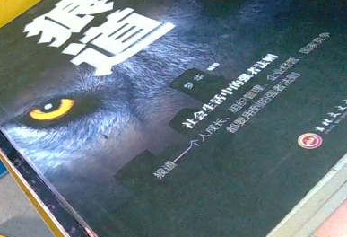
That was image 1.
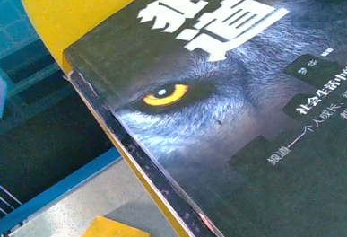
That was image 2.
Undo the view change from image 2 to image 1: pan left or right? left
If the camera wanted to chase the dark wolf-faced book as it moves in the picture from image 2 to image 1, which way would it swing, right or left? left
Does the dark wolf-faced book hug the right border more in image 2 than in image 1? yes
